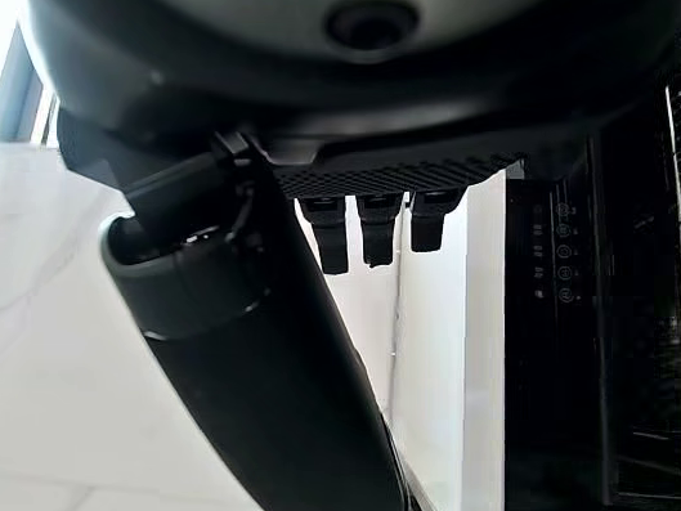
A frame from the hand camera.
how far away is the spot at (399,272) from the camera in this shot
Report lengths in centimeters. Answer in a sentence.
The range from the camera to the spot at (399,272) is 66.0cm.
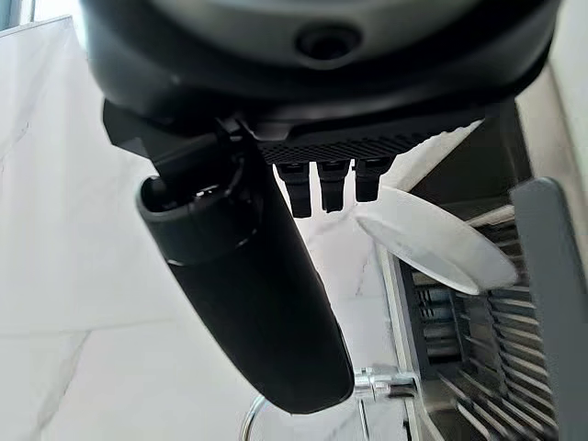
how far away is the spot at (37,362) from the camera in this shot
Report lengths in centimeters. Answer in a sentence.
The range from the camera to the spot at (37,362) is 57.4cm.
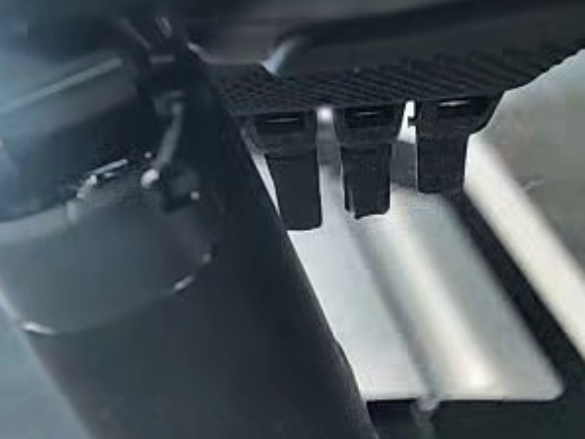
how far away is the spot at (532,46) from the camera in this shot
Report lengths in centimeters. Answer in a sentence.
The range from the camera to the spot at (532,46) is 6.7cm.
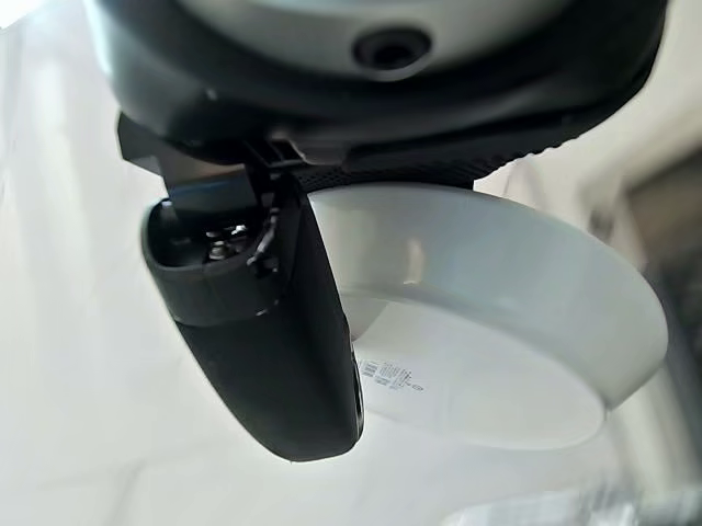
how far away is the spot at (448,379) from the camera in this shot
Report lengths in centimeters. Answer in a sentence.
The range from the camera to the spot at (448,379) is 14.4cm.
